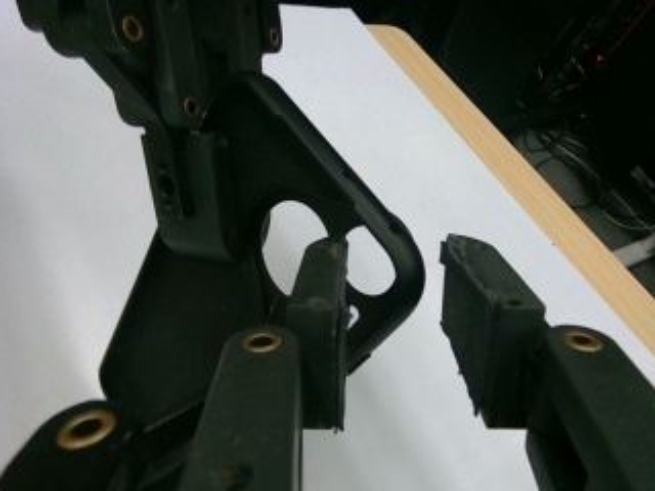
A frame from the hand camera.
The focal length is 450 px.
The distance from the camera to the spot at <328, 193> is 11.2 cm.
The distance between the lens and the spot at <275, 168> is 12.0 cm.
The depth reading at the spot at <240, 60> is 13.9 cm.
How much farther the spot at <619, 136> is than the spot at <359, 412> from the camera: 126.9 cm.
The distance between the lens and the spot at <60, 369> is 23.7 cm.
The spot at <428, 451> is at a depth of 25.7 cm.
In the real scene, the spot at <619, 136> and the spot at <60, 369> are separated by 182.1 cm, point to point.
